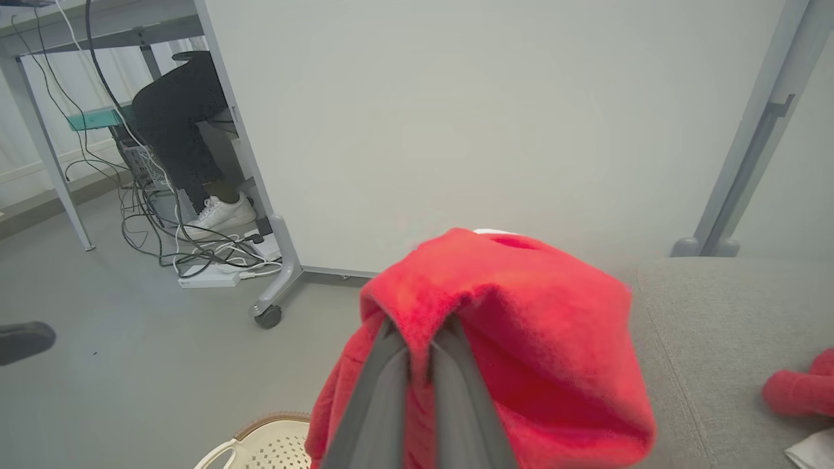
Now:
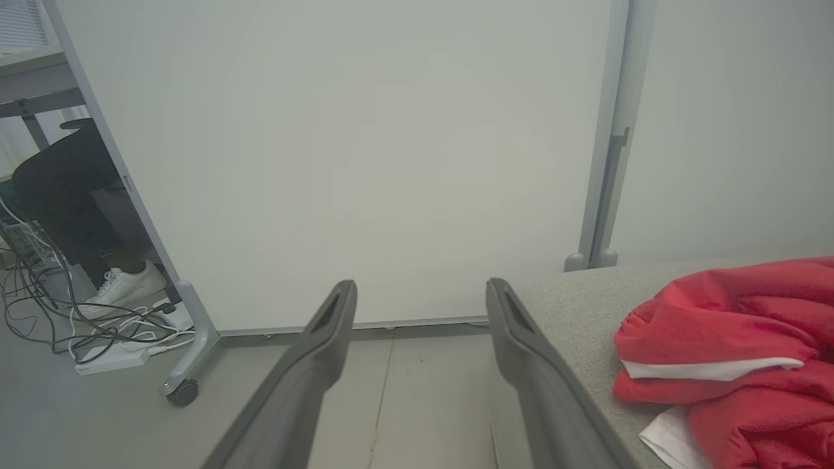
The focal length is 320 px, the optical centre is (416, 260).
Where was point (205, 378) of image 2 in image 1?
[288, 305]
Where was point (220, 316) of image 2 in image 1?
[305, 253]
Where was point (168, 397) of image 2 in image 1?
[256, 319]
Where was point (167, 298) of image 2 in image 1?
[256, 229]
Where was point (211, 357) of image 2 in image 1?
[293, 289]
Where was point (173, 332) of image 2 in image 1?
[261, 261]
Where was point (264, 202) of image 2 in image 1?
[359, 145]
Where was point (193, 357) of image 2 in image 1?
[279, 286]
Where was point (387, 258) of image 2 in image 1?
[472, 216]
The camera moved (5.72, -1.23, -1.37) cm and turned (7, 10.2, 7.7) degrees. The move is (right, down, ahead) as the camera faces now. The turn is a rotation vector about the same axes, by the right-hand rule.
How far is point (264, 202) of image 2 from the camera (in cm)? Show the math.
In image 1: (359, 145)
Lens distortion: small
Corrected for the turn = (359, 145) rotated by (-7, -10.2, -7.7) degrees = (288, 195)
Shift in x = 288 - 264 = 24 px
Pixels from centre = 288 - 416 = -128 px
Depth = (focal length * move right - pixels from centre * move ahead) / shift = (320 * 5.72 - (-128) * (-1.37)) / 24 = (1830.4 - 175.36) / 24 = 1655.04 / 24 = 69.0 cm
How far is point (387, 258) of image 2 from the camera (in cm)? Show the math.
In image 1: (472, 216)
Lens distortion: small
Corrected for the turn = (472, 216) rotated by (-7, -10.2, -7.7) degrees = (411, 253)
Shift in x = 411 - 387 = 24 px
Pixels from centre = 411 - 416 = -5 px
Depth = (focal length * move right - pixels from centre * move ahead) / shift = (320 * 5.72 - (-5) * (-1.37)) / 24 = (1830.4 - 6.85) / 24 = 1823.55 / 24 = 76.0 cm
